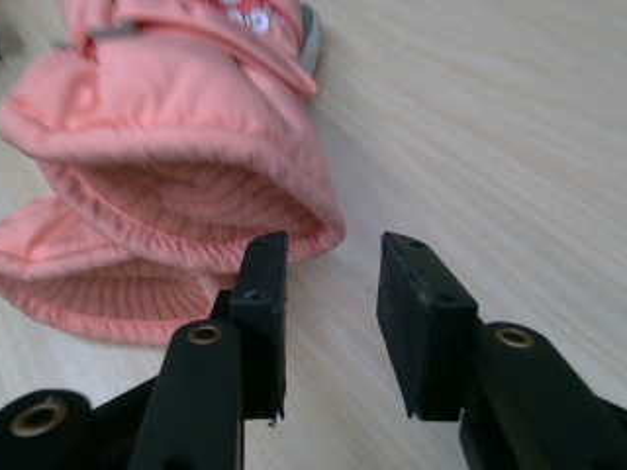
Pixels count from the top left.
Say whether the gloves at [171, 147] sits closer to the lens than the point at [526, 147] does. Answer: Yes
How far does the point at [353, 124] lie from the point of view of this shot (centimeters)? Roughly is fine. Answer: The point at [353, 124] appears at a camera distance of 22 centimeters.
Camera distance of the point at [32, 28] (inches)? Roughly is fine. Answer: The camera sees the point at [32, 28] at a depth of 11 inches.
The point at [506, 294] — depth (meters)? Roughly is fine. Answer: The point at [506, 294] lies at roughly 0.17 meters from the camera.
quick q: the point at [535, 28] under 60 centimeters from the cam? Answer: Yes
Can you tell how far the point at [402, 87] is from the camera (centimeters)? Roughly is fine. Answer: Looking through the camera, the point at [402, 87] is about 22 centimeters away.
